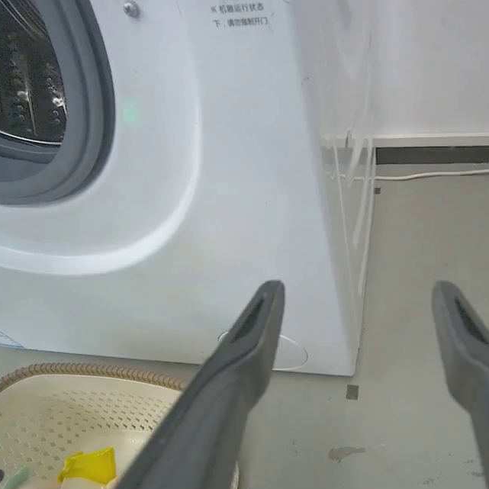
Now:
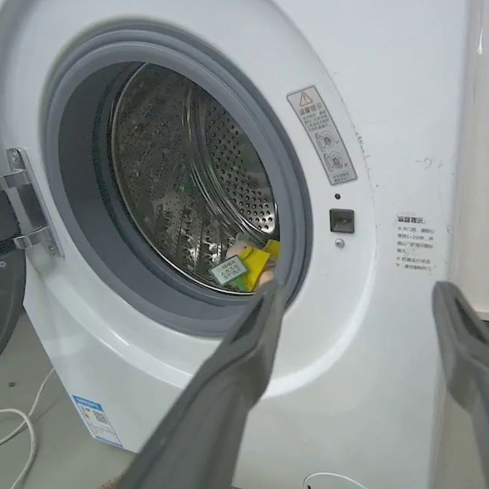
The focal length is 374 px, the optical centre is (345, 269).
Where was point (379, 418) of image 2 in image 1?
[270, 262]
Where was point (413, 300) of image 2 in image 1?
[257, 85]
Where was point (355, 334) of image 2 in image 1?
[200, 156]
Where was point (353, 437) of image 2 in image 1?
[250, 289]
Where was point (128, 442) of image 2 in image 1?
[26, 342]
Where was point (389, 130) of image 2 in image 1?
out of view
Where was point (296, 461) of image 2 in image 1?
[202, 325]
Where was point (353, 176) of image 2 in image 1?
out of view
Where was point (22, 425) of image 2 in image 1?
out of view
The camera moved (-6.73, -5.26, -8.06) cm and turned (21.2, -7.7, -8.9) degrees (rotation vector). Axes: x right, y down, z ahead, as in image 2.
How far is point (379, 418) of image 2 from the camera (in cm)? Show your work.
Match in image 1: (270, 262)
Lens distortion: small
Without the rotation = (270, 262) rotated by (-21.2, 7.7, 8.9) degrees = (310, 396)
Shift in x = 310 - 379 = -69 px
Pixels from centre = 310 - 345 = -35 px
Depth = (focal length * move right - pixels from centre * move ahead) / shift = (374 * (-6.73) - (-35) * (-8.06)) / (-69) = (-2517.02 - 282.1) / (-69) = -2799.12 / (-69) = 40.6 cm
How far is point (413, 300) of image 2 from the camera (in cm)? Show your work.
Match in image 1: (257, 85)
Lens distortion: small
Without the rotation = (257, 85) rotated by (-21.2, 7.7, 8.9) degrees = (331, 232)
Shift in x = 331 - 413 = -82 px
Pixels from centre = 331 - 345 = -14 px
Depth = (focal length * move right - pixels from centre * move ahead) / shift = (374 * (-6.73) - (-14) * (-8.06)) / (-82) = (-2517.02 - 112.84) / (-82) = -2629.86 / (-82) = 32.1 cm
